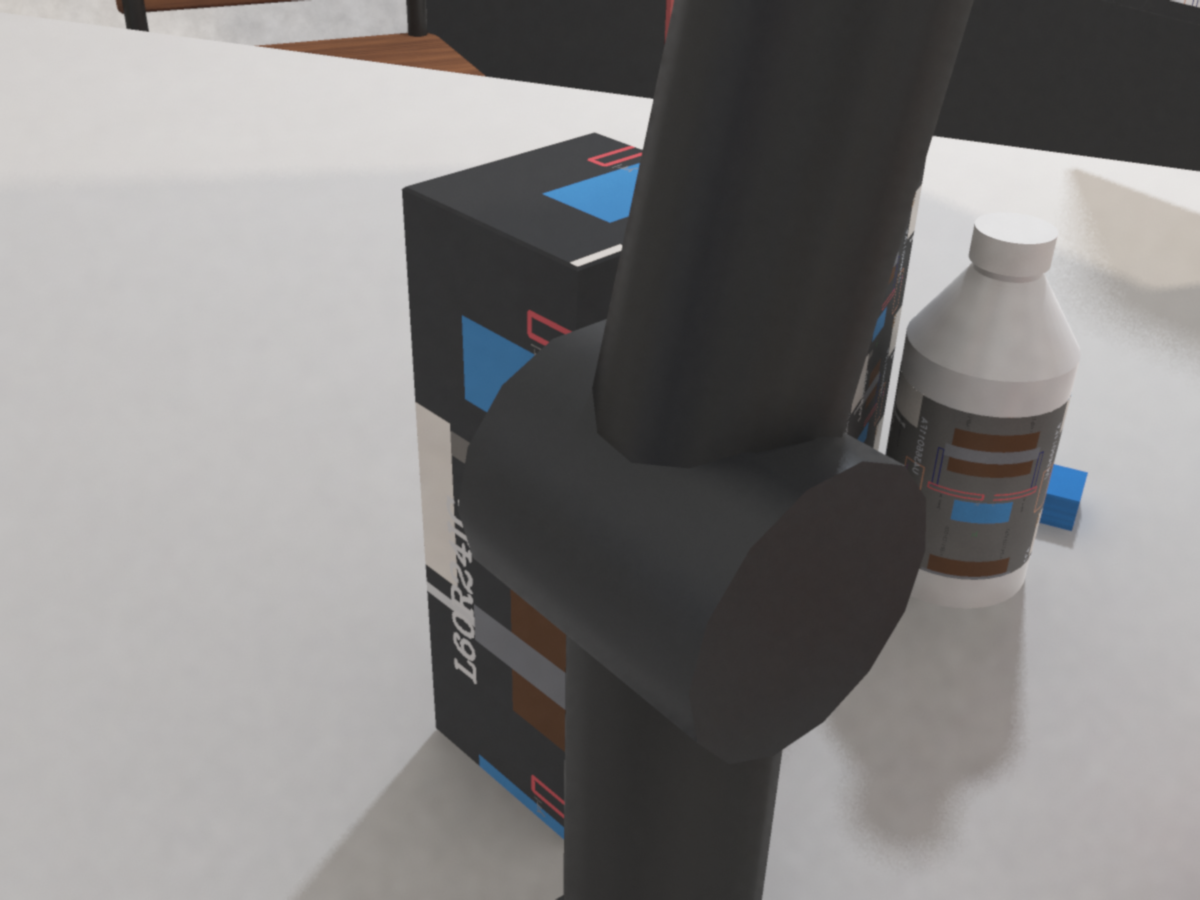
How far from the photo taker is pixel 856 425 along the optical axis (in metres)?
0.523

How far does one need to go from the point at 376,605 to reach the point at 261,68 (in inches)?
30.81

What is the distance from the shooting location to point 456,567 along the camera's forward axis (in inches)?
16.10

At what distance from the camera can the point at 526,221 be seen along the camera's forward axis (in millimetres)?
335

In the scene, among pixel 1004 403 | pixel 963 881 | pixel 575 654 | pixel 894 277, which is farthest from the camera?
pixel 894 277

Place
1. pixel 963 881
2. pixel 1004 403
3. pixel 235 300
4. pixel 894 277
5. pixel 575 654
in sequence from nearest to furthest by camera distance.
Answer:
pixel 575 654
pixel 963 881
pixel 1004 403
pixel 894 277
pixel 235 300

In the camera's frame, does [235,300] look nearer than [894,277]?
No

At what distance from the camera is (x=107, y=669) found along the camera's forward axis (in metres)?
0.487

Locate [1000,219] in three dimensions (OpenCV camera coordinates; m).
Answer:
(0.150, -0.087, 0.481)

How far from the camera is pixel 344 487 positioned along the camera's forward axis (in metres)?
0.594

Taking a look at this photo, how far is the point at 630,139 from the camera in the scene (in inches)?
39.95

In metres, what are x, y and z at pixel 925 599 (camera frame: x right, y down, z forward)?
(0.135, 0.062, 0.532)

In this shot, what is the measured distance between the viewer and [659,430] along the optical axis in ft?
0.741

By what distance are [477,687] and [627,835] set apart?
0.534ft

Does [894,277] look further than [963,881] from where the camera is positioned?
Yes

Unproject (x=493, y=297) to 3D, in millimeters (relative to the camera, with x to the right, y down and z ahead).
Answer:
(-28, -41, 341)

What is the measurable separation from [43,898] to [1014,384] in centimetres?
37.2

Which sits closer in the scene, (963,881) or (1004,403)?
(963,881)

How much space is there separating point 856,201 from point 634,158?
0.178 metres

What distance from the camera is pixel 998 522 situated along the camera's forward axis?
50.7cm

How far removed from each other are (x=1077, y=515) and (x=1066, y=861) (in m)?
0.209

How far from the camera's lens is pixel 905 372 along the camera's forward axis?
0.504 metres

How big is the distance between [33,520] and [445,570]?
0.251 metres
